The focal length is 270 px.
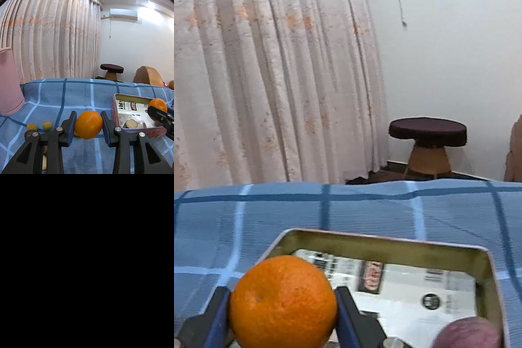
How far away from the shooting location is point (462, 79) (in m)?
2.134

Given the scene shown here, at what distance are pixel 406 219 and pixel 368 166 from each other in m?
2.130

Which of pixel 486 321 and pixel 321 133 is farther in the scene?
pixel 321 133

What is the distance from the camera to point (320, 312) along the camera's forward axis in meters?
0.091

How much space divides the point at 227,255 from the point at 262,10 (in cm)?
142.8

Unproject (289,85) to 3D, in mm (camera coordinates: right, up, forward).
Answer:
(-311, 518, 1487)

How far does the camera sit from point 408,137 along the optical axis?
194.1cm

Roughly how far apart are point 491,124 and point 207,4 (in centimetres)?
223.7

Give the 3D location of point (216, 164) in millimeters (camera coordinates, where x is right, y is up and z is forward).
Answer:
(-607, 59, 1167)

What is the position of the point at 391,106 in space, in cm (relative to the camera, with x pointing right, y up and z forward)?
(44.0, 64.7, 252.4)

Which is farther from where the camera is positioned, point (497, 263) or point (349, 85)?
point (349, 85)

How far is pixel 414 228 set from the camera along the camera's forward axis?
28.1 centimetres

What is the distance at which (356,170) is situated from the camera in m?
2.277

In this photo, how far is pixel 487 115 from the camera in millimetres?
2134

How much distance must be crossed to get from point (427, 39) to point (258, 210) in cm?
237.1

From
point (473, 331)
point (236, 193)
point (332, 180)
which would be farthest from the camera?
point (332, 180)

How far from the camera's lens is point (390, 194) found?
1.026ft

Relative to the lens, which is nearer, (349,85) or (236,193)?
(236,193)

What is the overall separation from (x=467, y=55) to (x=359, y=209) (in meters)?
2.296

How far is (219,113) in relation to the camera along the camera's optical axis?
3.837 ft

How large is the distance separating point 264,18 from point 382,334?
1.561 metres

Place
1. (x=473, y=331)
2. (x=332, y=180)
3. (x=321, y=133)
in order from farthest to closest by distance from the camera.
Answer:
(x=332, y=180) > (x=321, y=133) > (x=473, y=331)

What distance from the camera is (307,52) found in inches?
62.82
